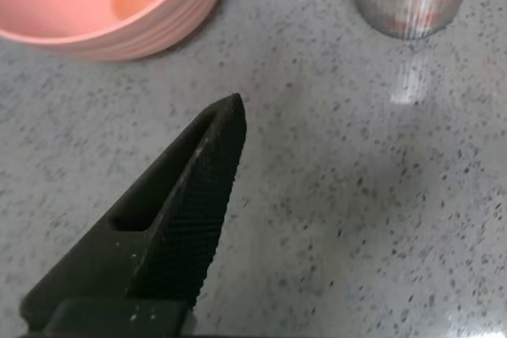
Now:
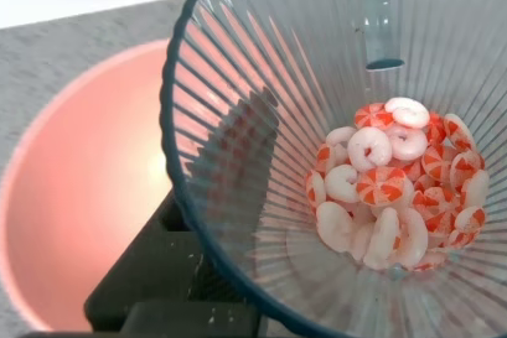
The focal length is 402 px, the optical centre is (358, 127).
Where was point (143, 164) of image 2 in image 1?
out of view
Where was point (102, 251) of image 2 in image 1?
[50, 20]
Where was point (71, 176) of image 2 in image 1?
out of view
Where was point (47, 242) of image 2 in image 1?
out of view
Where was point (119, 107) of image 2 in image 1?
out of view
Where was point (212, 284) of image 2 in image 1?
on the gripper
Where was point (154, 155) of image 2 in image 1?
out of view
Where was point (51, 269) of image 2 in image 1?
[2, 12]
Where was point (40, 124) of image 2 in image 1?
out of view
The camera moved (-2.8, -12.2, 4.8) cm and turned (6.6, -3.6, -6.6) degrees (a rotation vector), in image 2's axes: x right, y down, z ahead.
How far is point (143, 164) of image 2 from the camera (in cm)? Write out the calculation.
Same point in image 1: out of view, so can't triangulate
Estimated depth ≈ 23.4 cm
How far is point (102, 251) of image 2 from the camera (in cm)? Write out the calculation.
Same point in image 1: (50, 20)
Lens distortion: small
Without the rotation = (50, 20) rotated by (-6.6, 3.6, 6.6) degrees = (106, 41)
Disparity in y = 41 − 251 = -210 px
Pixels from centre = 41 − 127 = -86 px
Depth = (focal length × move down − pixels from centre × move ahead) / disparity = (402 × (-12.2) − (-86) × 4.8) / (-210) = (-4904.4 − (-412.8)) / (-210) = -4491.6 / (-210) = 21.4 cm
